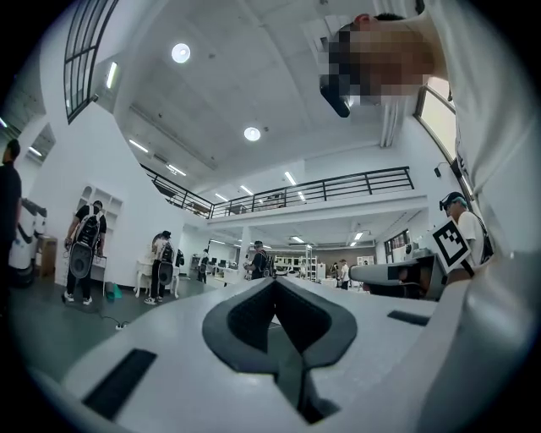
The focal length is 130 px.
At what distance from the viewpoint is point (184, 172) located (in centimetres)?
685.4

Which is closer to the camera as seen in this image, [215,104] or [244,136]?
[215,104]

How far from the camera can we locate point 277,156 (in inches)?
196.88

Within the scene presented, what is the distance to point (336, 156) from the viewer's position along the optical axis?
401.3cm

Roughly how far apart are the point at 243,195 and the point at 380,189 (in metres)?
7.654

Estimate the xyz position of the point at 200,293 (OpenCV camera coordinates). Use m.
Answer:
(-2.165, 2.385, 3.258)

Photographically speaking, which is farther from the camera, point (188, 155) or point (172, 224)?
point (188, 155)

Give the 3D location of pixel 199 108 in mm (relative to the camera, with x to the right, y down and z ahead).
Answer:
(-2656, -3957, 3539)

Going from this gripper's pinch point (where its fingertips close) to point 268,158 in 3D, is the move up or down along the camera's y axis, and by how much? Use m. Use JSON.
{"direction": "up", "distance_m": 2.484}

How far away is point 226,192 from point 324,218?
706.6 cm

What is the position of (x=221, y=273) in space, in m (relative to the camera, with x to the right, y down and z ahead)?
(-3.400, 4.001, 7.968)

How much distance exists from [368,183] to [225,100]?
5.269 m

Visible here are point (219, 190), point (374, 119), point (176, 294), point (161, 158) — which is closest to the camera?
point (176, 294)

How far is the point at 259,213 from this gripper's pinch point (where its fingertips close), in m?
4.034

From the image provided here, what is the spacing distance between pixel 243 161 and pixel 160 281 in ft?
18.298

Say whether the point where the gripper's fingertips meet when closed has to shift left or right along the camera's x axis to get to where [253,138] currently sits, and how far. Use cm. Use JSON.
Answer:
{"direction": "left", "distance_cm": 61.6}

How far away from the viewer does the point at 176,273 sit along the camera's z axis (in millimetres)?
2525

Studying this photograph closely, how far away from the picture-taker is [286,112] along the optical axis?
12.369 feet

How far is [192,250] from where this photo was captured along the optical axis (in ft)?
18.595

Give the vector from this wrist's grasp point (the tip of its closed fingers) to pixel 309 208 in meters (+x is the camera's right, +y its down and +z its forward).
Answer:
(1.026, -0.237, 3.263)

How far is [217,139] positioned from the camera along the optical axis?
489.3 cm

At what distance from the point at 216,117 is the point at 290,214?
455.9 cm

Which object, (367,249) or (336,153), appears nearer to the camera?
(336,153)

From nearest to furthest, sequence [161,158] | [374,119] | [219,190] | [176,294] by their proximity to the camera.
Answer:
[176,294], [374,119], [161,158], [219,190]

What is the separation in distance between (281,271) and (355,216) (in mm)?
2502

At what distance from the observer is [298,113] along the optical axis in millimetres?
3750

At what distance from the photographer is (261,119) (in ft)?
13.322
